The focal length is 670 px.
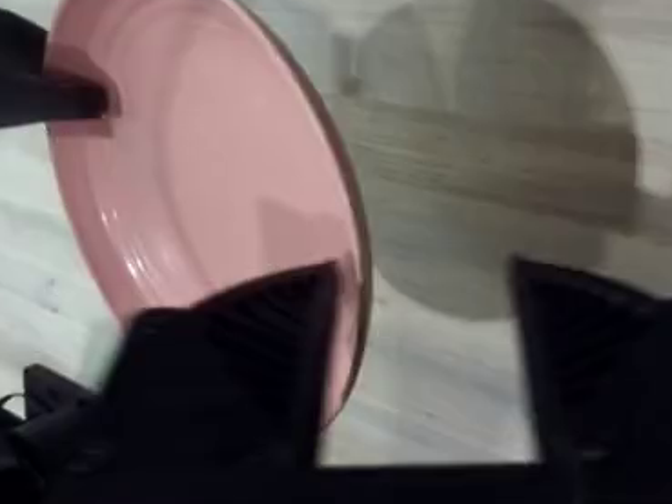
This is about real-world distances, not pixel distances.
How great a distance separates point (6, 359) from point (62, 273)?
0.502ft

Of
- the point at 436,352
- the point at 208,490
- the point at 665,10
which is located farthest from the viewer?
the point at 436,352

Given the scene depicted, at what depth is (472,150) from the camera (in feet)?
1.172

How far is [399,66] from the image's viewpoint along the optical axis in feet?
1.227

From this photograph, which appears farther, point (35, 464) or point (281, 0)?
point (35, 464)

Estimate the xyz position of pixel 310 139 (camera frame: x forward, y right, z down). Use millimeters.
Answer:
(215, -8, -36)

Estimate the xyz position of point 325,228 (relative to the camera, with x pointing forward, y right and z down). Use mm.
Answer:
(224, -3, -8)

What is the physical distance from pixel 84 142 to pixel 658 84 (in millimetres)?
256

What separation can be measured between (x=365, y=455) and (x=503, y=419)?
0.110 m

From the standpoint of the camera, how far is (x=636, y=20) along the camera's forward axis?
29.3cm

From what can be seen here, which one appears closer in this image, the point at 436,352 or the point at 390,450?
the point at 436,352

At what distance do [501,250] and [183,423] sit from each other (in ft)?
0.836

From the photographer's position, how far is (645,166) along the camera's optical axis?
304mm

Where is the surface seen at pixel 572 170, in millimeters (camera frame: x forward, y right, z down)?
(326, 120, -42)

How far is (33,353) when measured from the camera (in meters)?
0.676

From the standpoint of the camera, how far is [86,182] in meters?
0.296

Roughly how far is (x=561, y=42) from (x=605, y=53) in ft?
0.074

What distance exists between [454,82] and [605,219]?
0.110 metres

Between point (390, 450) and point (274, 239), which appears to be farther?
point (390, 450)

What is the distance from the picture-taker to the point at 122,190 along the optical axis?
294 millimetres

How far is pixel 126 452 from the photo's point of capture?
13.1 centimetres

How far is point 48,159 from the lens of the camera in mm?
598

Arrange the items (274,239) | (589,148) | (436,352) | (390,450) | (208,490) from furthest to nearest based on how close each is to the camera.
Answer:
(390,450)
(436,352)
(589,148)
(274,239)
(208,490)
